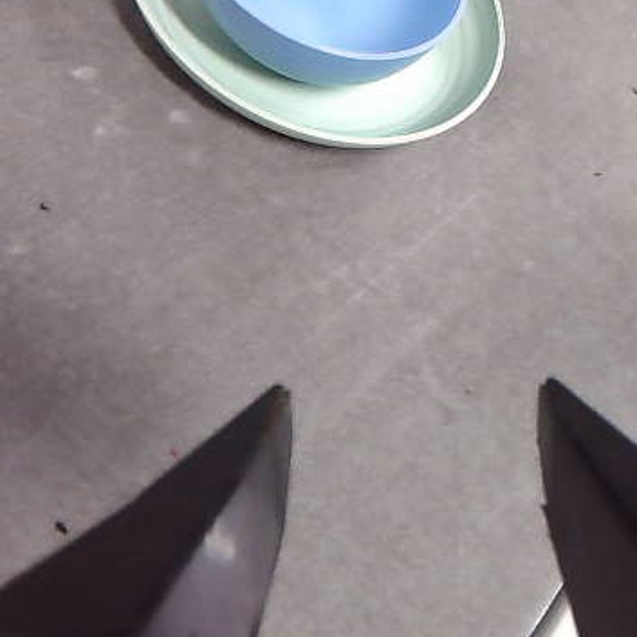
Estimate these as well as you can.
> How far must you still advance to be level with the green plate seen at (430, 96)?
about 33.1 centimeters
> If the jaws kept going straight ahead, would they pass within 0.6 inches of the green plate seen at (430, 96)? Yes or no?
no
